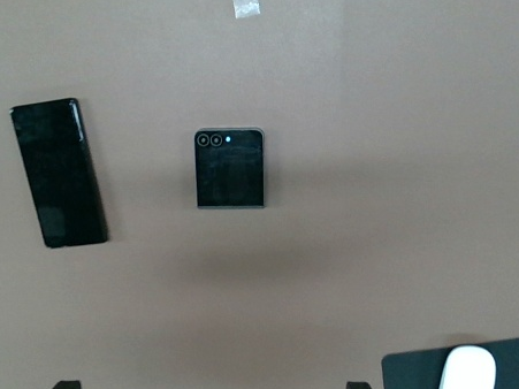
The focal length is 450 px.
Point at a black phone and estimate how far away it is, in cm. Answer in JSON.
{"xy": [48, 127], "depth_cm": 46.2}
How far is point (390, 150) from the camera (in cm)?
45.7
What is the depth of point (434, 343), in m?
0.520
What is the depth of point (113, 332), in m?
0.536
